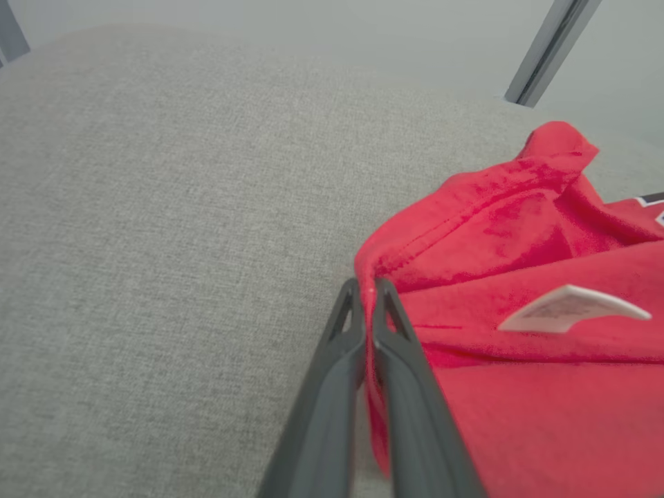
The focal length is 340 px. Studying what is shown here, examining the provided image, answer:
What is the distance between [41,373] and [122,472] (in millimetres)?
52

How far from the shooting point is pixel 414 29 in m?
0.58

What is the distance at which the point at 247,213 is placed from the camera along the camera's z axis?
0.631ft

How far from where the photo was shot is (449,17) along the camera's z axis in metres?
0.55

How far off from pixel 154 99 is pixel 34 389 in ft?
0.65

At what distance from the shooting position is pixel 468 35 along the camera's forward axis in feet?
1.85

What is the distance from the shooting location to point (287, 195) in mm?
203

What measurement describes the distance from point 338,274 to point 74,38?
33.4 cm

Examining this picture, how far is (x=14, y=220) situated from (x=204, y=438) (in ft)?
0.49

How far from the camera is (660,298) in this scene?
0.12 m

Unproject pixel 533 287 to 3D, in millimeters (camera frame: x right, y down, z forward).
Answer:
(86, 16, 134)

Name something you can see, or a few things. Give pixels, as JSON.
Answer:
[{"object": "white label", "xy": [569, 308]}, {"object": "red fabric", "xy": [557, 333]}]

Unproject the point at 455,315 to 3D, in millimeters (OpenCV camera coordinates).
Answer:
(53, 29, 140)

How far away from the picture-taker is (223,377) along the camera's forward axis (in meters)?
0.14

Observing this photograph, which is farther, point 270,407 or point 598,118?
point 598,118

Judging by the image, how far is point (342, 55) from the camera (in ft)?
2.06

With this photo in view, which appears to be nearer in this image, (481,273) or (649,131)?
(481,273)

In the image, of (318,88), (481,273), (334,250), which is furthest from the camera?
(318,88)
